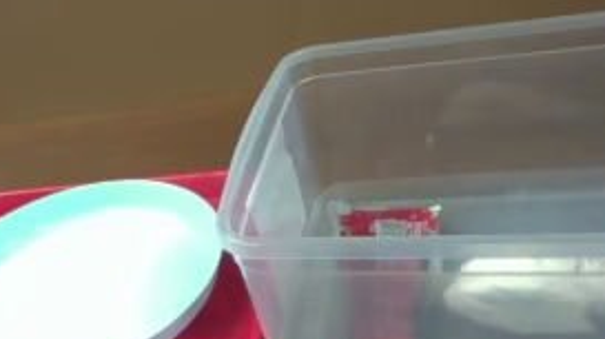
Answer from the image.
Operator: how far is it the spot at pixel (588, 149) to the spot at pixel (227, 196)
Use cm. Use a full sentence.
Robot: The distance from the spot at pixel (588, 149) to the spot at pixel (227, 196) is 21.7 cm.
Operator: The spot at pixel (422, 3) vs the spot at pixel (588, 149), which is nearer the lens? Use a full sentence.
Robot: Of the two, the spot at pixel (422, 3) and the spot at pixel (588, 149), the one nearest the camera is the spot at pixel (588, 149).
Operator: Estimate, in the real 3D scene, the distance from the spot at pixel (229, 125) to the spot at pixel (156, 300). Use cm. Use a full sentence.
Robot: Measured point to point, the spot at pixel (229, 125) and the spot at pixel (156, 300) are 21.8 cm apart.
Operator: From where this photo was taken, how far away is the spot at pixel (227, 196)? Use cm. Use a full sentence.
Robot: Along the camera's viewing axis, the spot at pixel (227, 196) is 28.8 cm out.
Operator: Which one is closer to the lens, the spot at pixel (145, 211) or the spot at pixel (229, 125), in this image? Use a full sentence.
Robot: For the spot at pixel (145, 211) versus the spot at pixel (229, 125), closer to the camera is the spot at pixel (145, 211).
